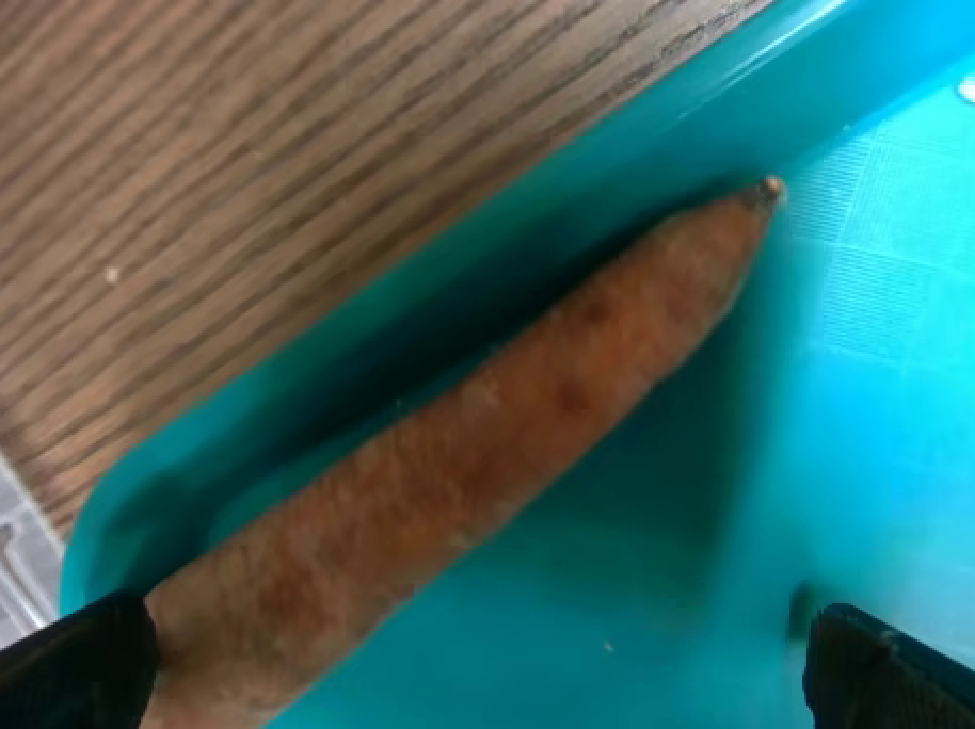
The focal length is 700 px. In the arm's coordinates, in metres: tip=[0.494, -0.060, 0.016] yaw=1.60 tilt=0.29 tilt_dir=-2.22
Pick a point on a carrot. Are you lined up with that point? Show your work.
Carrot: at (265, 610)
Where the gripper would land: (501, 571)
Error right in the picture ≈ -0.028 m
Error up in the picture ≈ 0.004 m
Picture right, in the arm's axes = (cos(yaw), sin(yaw)) = (cos(1.60), sin(1.60)) = (-0.029, 1.000)
Picture up, in the arm's axes = (-sin(yaw), cos(yaw)) = (-1.000, -0.029)
Move = error right · picture right + error up · picture up = -0.028 · (-0.029, 1.000) + 0.004 · (-1.000, -0.029) = (-0.003, -0.028) m
Goal = tip + move = (0.494, -0.060) + (-0.003, -0.028) = (0.491, -0.088) m
Length of the move = √((-0.003)² + (-0.028)²) = 0.028 m
Lined up (within 0.02 m)? 0.028 ≥ 0.02, so no
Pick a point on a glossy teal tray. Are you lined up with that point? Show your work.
Glossy teal tray: at (892, 450)
Where the gripper would land: (501, 571)
Error right in the picture ≈ 0.053 m
Error up in the picture ≈ 0.025 m
Picture right, in the arm's axes = (cos(yaw), sin(yaw)) = (cos(1.60), sin(1.60)) = (-0.029, 1.000)
Picture up, in the arm's axes = (-sin(yaw), cos(yaw)) = (-1.000, -0.029)
Move = error right · picture right + error up · picture up = 0.053 · (-0.029, 1.000) + 0.025 · (-1.000, -0.029) = (-0.027, 0.052) m
Goal = tip + move = (0.494, -0.060) + (-0.027, 0.052) = (0.467, -0.008) m
Length of the move = √((-0.027)² + 0.052²) = 0.059 m
Lined up (within 0.02 m)? 0.059 ≥ 0.02, so no
